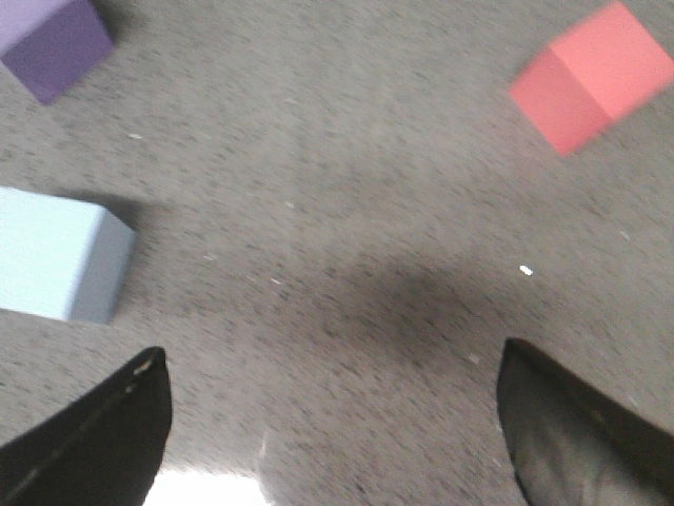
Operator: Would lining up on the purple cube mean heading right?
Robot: no
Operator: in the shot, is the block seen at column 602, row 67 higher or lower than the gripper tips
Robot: higher
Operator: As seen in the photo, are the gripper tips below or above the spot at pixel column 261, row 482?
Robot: above
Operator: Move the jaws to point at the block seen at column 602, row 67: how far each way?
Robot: right by 156 millimeters, then up by 58 millimeters
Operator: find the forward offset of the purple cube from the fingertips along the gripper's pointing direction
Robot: roughly 224 millimeters
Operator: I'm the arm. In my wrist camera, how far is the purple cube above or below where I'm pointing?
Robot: up by 74 millimeters
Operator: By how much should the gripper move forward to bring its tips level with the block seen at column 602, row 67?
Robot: roughly 232 millimeters
